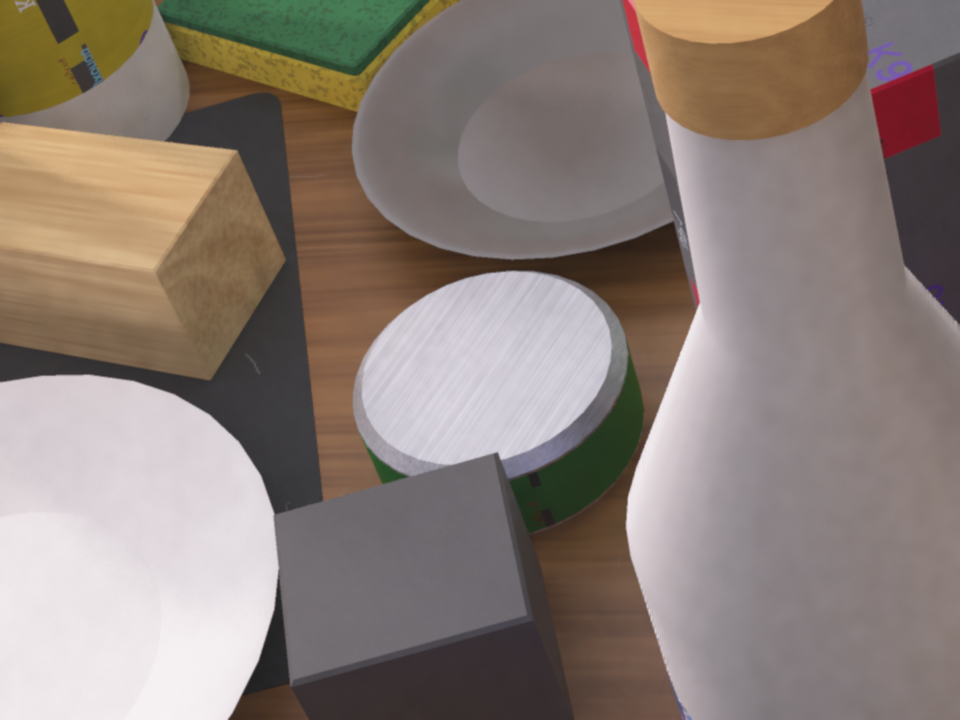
[INFO] range to the block at (129, 248): 65.4 cm.
[INFO] camera depth of the plate at (513, 132): 72.4 cm.
[INFO] closest to lens, the spot at pixel (477, 605) or the spot at pixel (375, 476): The spot at pixel (477, 605).
[INFO] depth of the spot at pixel (478, 246): 66.6 cm.
[INFO] the spot at pixel (109, 653) observed depth: 60.8 cm.
